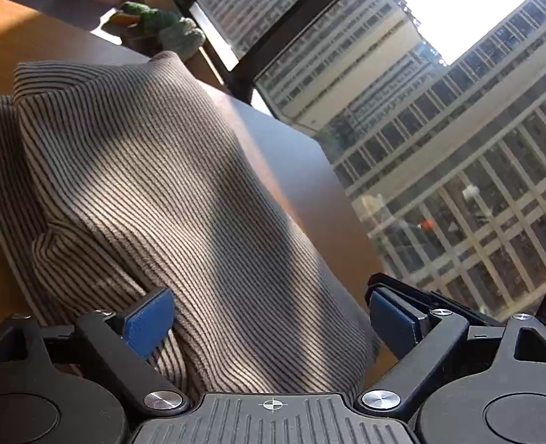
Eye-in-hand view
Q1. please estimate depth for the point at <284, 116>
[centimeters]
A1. roughly 135.8 centimeters

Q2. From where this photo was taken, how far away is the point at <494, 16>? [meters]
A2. roughly 0.894 meters

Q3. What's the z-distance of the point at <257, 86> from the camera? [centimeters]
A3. roughly 141.8 centimeters

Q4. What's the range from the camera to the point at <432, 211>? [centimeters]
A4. roughly 106.5 centimeters

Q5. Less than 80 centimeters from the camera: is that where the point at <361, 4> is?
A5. no

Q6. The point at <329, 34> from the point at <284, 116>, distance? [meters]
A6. roughly 0.357 meters

